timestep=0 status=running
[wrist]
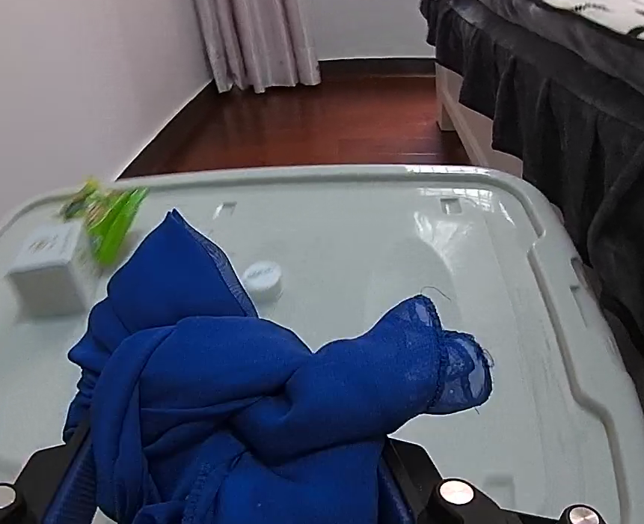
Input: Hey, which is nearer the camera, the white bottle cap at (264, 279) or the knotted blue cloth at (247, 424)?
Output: The knotted blue cloth.
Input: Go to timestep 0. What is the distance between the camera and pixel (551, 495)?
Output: Around 206mm.
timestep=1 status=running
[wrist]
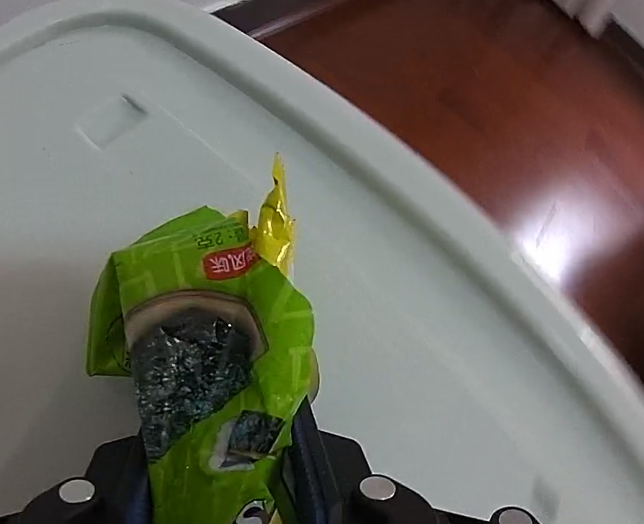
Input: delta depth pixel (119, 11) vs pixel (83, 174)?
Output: Around 37mm.
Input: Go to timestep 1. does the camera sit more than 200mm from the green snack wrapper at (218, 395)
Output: No.
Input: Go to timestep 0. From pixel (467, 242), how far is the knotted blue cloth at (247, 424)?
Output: Around 343mm.
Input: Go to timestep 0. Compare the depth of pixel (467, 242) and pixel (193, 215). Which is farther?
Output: Pixel (193, 215).
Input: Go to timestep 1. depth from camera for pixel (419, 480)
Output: Around 135mm.
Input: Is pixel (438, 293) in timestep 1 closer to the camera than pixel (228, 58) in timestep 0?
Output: Yes.
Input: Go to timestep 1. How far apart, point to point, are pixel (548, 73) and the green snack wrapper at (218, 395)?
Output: Around 1278mm.
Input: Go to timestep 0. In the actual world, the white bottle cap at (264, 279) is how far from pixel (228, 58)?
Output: Around 1870mm.
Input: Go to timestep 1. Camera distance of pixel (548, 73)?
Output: Around 1053mm.
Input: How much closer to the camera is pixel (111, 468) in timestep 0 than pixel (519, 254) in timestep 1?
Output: 95mm.
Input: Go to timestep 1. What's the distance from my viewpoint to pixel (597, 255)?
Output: Around 791mm.
